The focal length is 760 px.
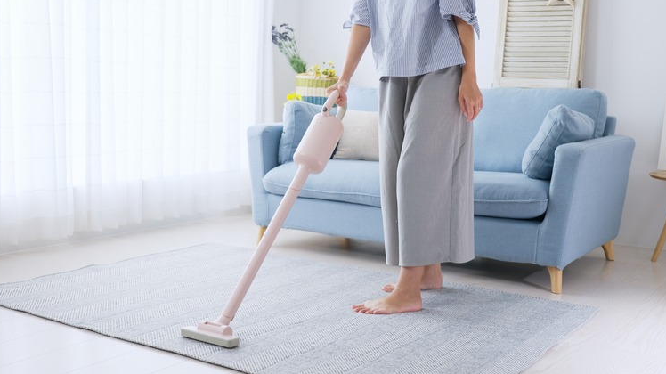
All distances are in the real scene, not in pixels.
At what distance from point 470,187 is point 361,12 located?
2.27ft

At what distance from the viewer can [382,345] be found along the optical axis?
2.14m

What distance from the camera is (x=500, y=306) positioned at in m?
2.63

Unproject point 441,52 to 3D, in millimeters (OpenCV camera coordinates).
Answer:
(341, -425, 2383)

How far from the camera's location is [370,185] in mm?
3220

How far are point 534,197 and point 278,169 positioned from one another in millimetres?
1206

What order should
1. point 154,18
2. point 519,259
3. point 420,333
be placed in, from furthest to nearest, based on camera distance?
point 154,18 → point 519,259 → point 420,333

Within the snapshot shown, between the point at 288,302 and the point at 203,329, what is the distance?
50cm

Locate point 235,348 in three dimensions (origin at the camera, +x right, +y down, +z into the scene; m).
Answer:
(-0.27, 0.44, 2.07)

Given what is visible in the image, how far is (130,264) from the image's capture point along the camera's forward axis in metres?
3.10

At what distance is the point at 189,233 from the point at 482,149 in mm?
1545

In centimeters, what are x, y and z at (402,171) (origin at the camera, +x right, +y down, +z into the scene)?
(22, -5, 245)

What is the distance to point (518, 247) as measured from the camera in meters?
2.94

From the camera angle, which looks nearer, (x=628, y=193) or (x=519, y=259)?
(x=519, y=259)

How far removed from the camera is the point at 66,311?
2.38 meters

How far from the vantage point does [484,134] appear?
3545 millimetres

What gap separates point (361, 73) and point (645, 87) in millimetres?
1719

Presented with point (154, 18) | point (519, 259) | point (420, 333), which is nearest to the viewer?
point (420, 333)

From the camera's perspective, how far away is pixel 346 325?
233 centimetres

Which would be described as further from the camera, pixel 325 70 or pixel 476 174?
pixel 325 70

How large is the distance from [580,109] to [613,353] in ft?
5.01

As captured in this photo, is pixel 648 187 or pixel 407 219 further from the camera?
pixel 648 187

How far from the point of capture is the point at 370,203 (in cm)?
324
